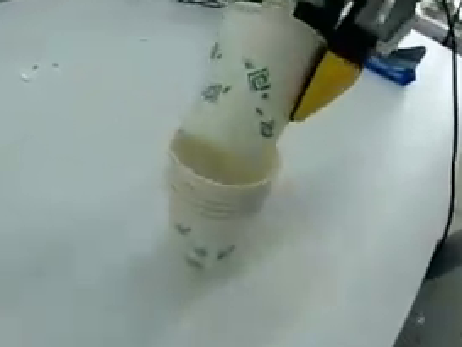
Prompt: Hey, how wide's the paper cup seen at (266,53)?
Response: 5.4 centimetres.

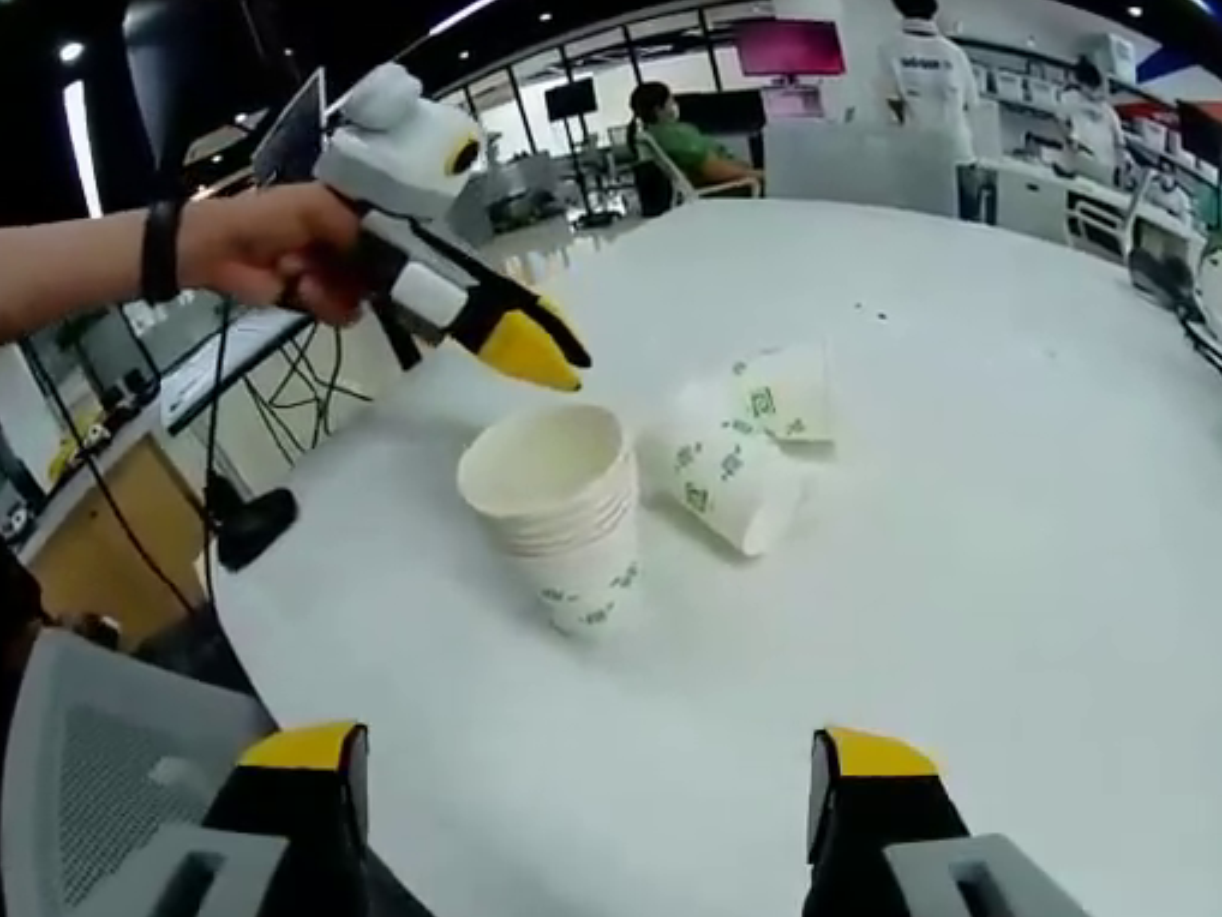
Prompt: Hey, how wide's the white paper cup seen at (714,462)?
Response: 5.9 centimetres.

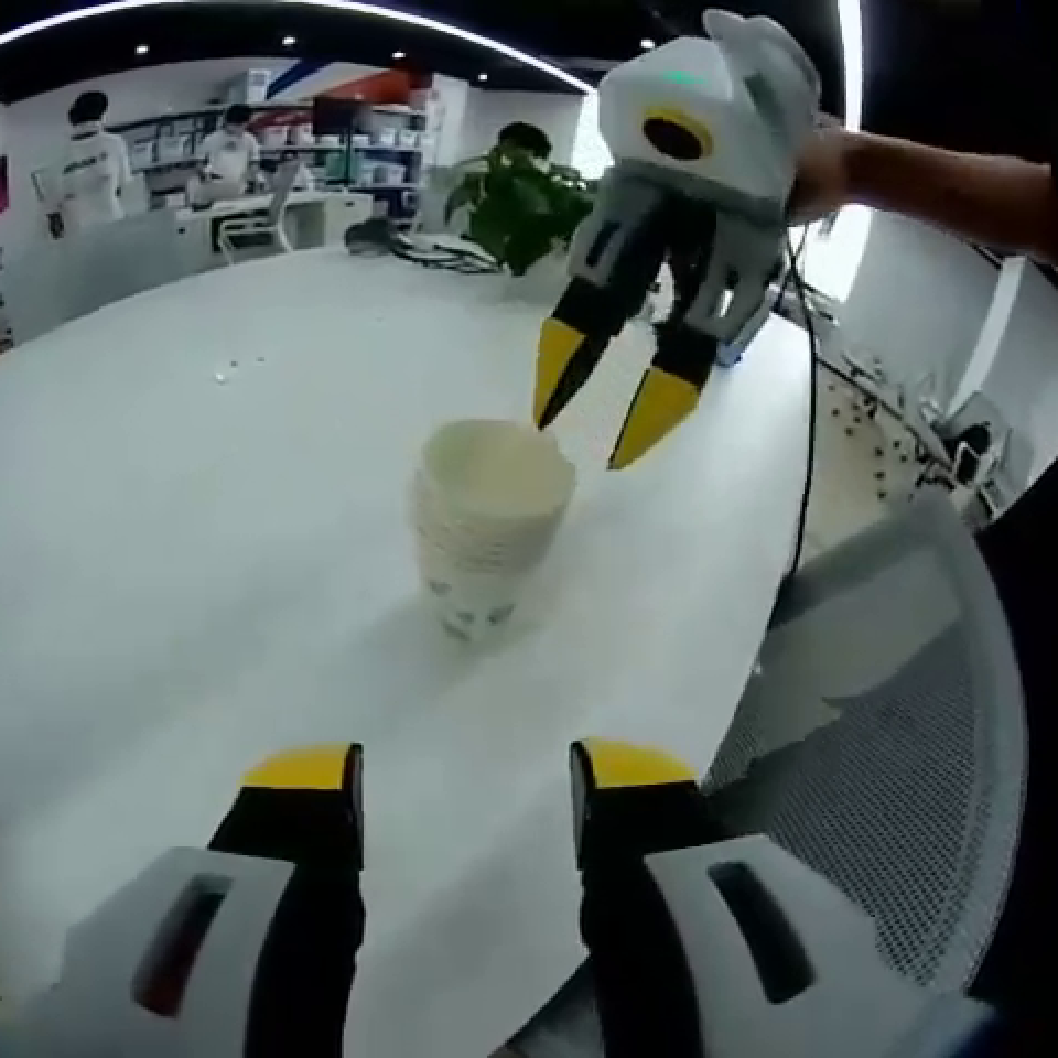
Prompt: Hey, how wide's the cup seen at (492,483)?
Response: 6.6 centimetres.

